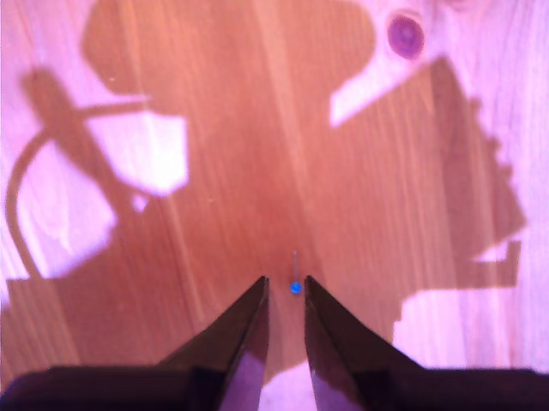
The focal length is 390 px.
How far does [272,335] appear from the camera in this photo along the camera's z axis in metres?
0.143

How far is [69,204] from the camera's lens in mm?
129

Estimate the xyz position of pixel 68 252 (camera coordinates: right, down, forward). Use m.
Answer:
(-0.072, 0.015, 0.132)

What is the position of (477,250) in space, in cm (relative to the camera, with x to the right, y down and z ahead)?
(7.2, 1.6, 14.2)

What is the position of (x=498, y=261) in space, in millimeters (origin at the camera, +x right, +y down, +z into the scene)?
(80, 20, 144)

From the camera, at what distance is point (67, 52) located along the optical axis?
0.121 meters

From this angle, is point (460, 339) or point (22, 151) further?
point (460, 339)

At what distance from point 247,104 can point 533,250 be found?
11.6cm

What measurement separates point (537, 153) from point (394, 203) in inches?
2.09

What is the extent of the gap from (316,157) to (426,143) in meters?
0.038

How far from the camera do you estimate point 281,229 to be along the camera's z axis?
136 millimetres

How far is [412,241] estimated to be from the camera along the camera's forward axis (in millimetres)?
140

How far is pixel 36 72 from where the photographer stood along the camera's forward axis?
0.397ft

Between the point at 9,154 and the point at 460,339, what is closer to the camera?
the point at 9,154

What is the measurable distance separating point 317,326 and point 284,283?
0.123 feet

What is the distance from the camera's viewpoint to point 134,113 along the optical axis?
125 mm

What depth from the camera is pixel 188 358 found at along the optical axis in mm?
81

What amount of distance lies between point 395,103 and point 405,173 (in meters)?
0.024

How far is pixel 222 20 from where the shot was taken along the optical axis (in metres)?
0.122
